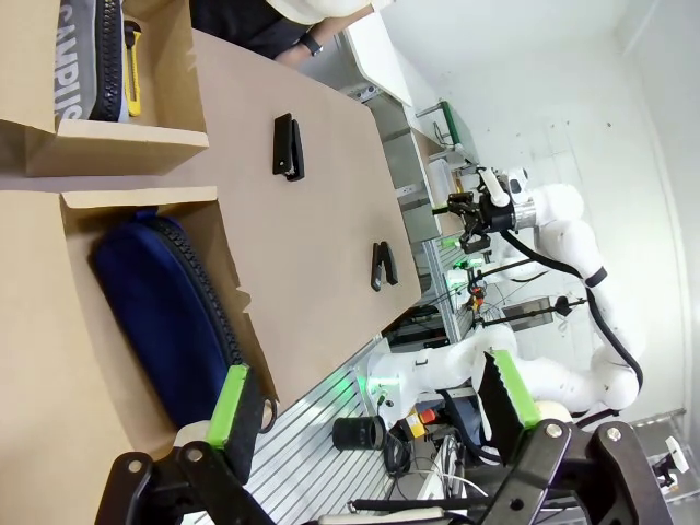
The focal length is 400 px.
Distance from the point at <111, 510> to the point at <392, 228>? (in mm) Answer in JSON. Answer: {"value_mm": 1024}
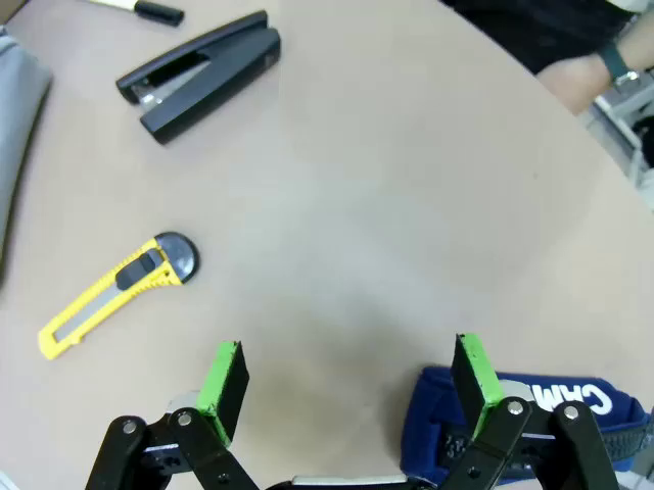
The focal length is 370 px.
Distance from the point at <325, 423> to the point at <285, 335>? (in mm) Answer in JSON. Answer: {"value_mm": 68}
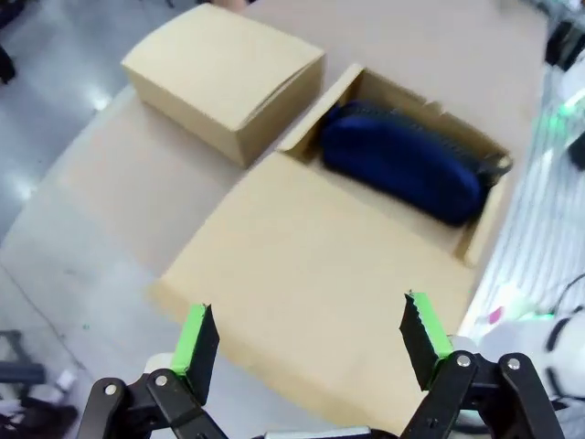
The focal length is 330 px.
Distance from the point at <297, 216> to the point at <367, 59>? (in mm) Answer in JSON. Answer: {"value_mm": 374}
